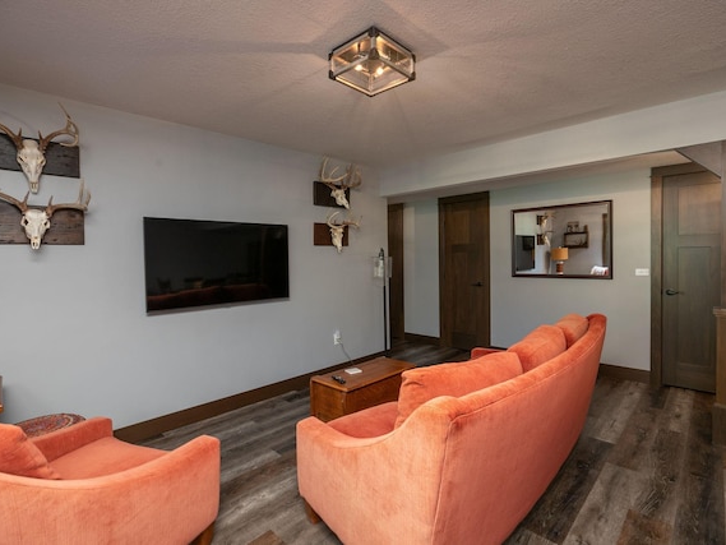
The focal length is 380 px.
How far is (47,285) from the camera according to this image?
2519mm

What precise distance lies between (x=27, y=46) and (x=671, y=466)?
4.42 metres

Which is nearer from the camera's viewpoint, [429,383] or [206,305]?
[429,383]

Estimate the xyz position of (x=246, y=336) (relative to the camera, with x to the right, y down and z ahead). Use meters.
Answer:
(-1.09, 0.60, 3.57)

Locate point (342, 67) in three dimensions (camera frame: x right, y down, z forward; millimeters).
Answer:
(-110, -1115, 2071)

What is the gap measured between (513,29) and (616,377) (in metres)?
3.83

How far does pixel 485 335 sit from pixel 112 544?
15.2 ft

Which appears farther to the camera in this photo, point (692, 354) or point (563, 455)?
point (692, 354)

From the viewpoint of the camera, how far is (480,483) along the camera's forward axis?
1.34 metres

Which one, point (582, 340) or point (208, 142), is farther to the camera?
point (208, 142)

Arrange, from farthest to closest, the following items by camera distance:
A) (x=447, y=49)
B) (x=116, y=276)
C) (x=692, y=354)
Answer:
(x=692, y=354) → (x=116, y=276) → (x=447, y=49)

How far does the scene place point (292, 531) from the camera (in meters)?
1.91

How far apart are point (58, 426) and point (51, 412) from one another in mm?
672

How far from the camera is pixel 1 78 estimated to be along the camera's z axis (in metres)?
2.30

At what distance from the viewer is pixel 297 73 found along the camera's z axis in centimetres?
231

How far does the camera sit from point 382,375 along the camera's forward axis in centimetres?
300

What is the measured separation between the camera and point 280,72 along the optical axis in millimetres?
2284

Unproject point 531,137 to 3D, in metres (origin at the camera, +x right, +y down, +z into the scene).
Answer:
(1.58, -1.27, 3.58)

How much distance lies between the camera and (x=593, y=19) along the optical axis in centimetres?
183

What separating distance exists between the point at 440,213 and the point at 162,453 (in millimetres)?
4682

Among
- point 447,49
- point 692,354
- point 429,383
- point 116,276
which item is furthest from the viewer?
point 692,354

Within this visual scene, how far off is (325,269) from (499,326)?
8.22 feet

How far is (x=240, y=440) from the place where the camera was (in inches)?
113
